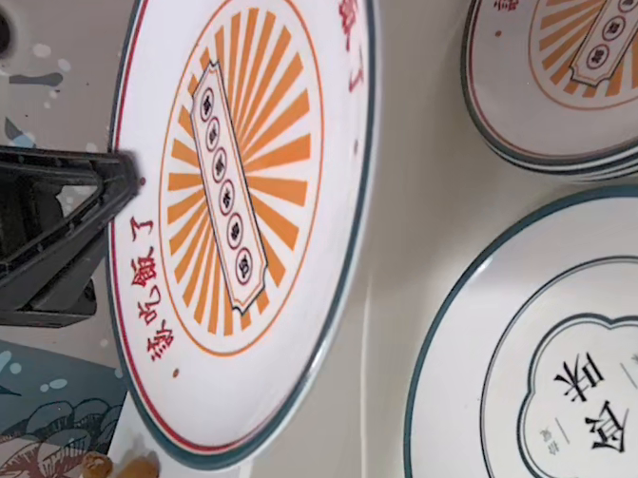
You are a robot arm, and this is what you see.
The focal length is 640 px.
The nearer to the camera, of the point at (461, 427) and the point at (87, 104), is the point at (461, 427).
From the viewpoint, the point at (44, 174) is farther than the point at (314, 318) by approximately 5.0 in.
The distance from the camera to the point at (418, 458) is 11.8 in.
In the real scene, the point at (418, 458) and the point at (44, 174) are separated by 8.0 in, point to point.
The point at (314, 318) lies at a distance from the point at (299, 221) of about 1.3 in.
